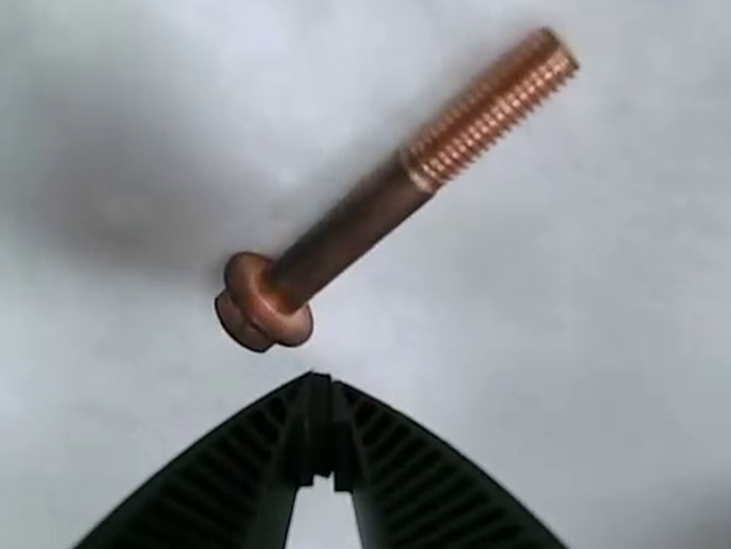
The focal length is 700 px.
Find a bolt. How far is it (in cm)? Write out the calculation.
Position in the image: (390, 194)
Edges: (230, 336), (541, 28)
Apparent size = √((541 − 230)² + (336 − 28)²) = 438 px
Actual size ≈ 8.2 cm
Depth = focal length × actual size ÷ apparent size = 700 × 8.2 ÷ 438 = 13.1 cm
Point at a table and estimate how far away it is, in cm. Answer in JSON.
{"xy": [680, 437], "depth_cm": 16.3}
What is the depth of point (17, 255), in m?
0.142
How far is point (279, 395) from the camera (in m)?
0.123
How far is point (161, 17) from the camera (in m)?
0.113
